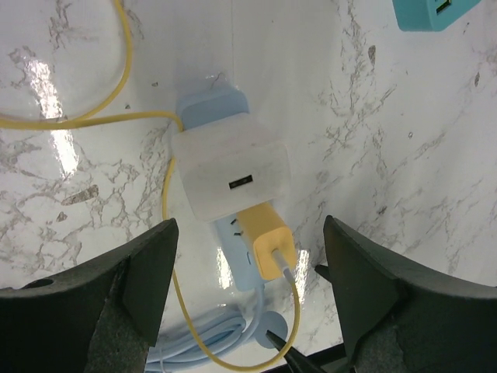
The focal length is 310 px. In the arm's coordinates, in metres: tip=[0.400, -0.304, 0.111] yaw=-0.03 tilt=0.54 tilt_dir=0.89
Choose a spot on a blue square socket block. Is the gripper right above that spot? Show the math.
Blue square socket block: pixel (416, 15)
Where the gripper would land: (241, 213)
Offset right in the picture ~ 0.152 m
Offset up in the picture ~ 0.098 m
Picture right, in the arm's axes = (cos(yaw), sin(yaw)) = (cos(-0.03), sin(-0.03)) = (1.000, -0.030)
Picture up, in the arm's axes = (-sin(yaw), cos(yaw)) = (0.030, 1.000)
Move = offset right * picture right + offset up * picture up = 0.152 * (1.000, -0.030) + 0.098 * (0.030, 1.000) = (0.155, 0.093) m
Goal = tip + move = (0.400, -0.304) + (0.155, 0.093) = (0.555, -0.211) m
Distance to move = sqrt(0.155**2 + 0.093**2) = 0.181 m
Lined up (within 0.02 m)? 0.181 >= 0.02, so no
